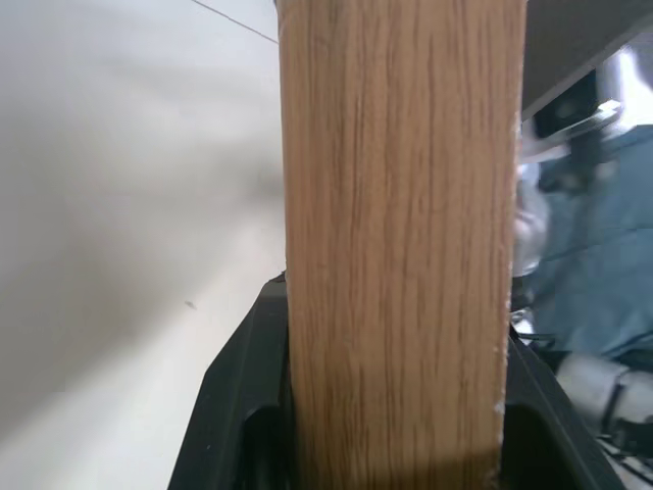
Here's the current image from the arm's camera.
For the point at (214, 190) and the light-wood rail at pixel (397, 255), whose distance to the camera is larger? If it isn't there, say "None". the point at (214, 190)
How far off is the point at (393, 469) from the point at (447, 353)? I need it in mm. approx. 19 mm
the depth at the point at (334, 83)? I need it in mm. approx. 57 mm
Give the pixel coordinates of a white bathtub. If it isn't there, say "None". None
